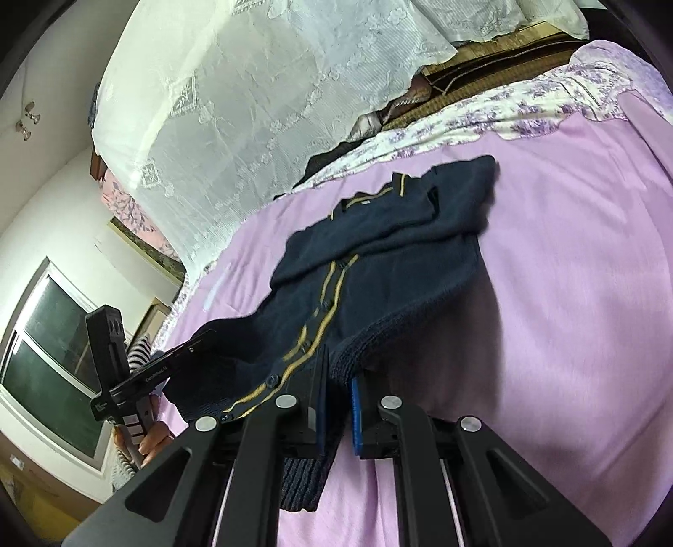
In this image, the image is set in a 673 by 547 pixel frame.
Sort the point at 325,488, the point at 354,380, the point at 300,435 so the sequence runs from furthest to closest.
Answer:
the point at 325,488
the point at 354,380
the point at 300,435

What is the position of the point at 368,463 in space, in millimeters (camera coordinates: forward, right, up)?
(153, 21, -126)

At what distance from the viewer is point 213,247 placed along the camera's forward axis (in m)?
1.089

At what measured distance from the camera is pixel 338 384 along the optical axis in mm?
105

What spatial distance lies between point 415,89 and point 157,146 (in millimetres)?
982

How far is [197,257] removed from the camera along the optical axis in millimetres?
1136

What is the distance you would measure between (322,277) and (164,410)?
1.554ft

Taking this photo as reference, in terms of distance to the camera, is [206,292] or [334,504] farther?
[206,292]

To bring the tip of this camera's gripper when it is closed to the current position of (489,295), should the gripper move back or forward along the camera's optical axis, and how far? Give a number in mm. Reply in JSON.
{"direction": "forward", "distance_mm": 45}

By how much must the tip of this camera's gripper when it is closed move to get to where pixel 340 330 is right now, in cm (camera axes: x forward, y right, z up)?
(13.1, 0.0, -0.7)

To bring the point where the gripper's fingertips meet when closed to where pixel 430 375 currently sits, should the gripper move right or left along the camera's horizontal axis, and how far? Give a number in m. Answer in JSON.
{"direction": "right", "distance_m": 0.064}

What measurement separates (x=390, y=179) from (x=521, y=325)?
34.0 cm

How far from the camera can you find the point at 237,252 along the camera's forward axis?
2.534 feet

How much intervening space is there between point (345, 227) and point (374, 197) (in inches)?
3.20

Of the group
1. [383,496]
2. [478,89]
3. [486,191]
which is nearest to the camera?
[383,496]

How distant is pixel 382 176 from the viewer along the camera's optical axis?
1.399 ft

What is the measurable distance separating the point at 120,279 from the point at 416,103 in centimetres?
208.3

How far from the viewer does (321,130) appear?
672mm

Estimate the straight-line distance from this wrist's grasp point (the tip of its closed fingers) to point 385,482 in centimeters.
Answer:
10.0

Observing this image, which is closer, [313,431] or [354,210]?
[313,431]

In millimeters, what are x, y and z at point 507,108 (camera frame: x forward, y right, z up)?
(256, 252, 266)

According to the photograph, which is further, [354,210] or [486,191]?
[354,210]

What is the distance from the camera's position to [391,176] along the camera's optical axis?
1.340 feet

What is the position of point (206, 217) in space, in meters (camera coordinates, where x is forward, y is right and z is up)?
(1.022, -0.592, 0.309)

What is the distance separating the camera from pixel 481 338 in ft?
0.526

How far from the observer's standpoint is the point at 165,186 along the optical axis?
919mm
